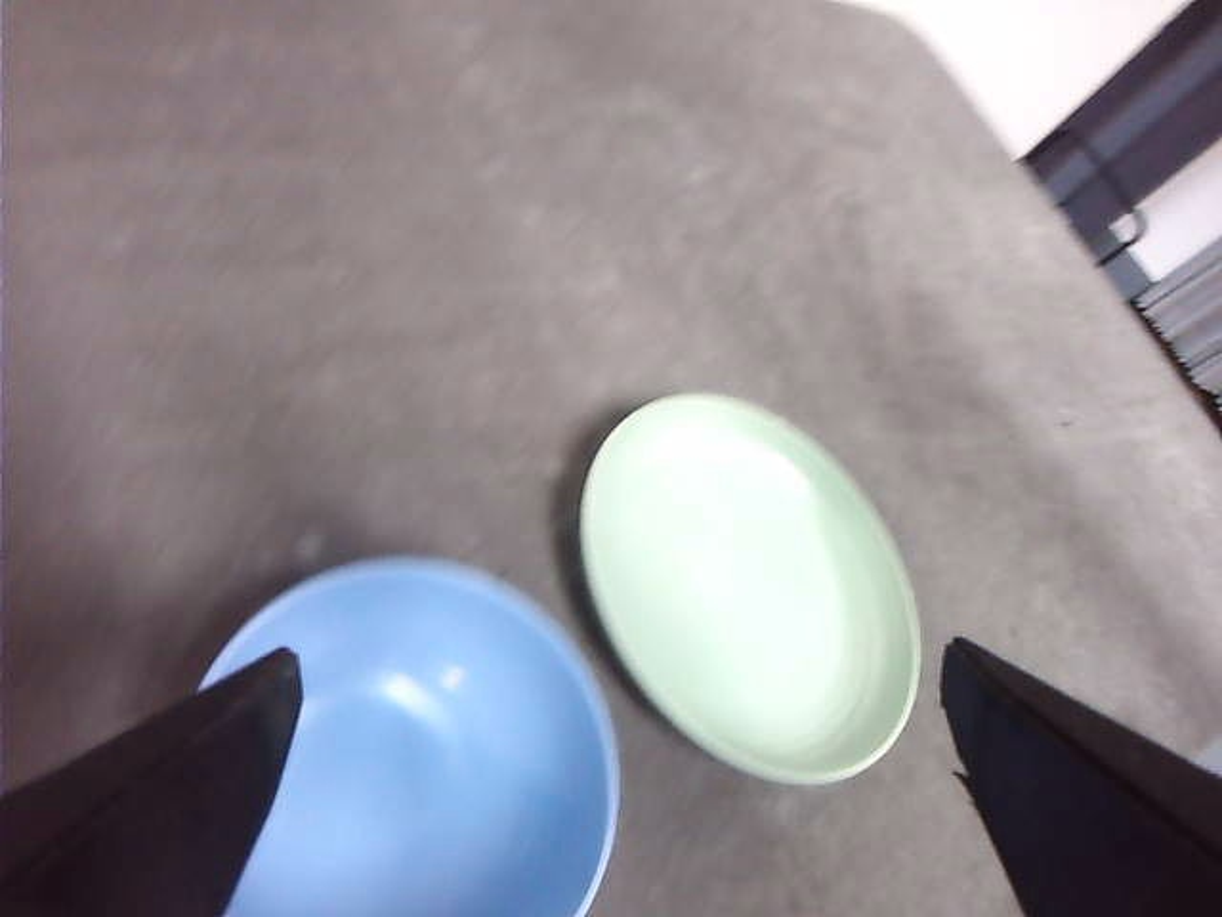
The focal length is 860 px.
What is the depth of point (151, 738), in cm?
9.5
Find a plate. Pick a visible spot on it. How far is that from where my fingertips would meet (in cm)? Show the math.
Where the fingertips would meet: at (632, 668), depth ≈ 12.3 cm
Plate: at (745, 585), depth ≈ 44.0 cm
Forward = object depth − fingertip depth = 44.0 − 12.3 = 31.7 cm
Right of the fingertips ≈ 6.0 cm
Down from the fingertips ≈ 3.4 cm
Straight-line distance = √(forward² + right² + down²) = √(31.7² + 6.0² + 3.4²) = 32.4 cm
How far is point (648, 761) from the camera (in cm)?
37.1
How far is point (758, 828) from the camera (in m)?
0.381
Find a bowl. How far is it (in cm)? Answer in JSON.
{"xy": [428, 747], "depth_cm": 32.3}
